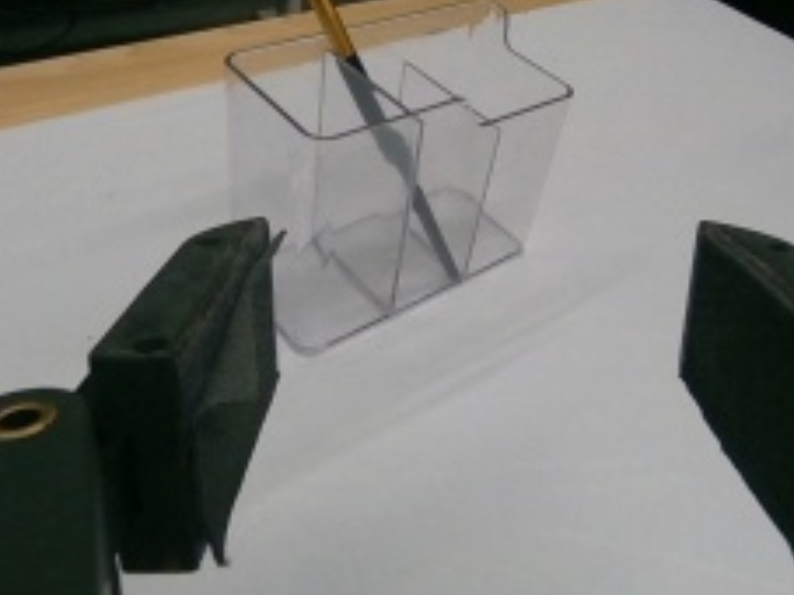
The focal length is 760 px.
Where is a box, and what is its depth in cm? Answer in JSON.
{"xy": [403, 180], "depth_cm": 26.7}
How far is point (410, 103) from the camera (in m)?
0.320
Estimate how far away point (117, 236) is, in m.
0.334
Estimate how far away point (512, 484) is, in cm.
26.5
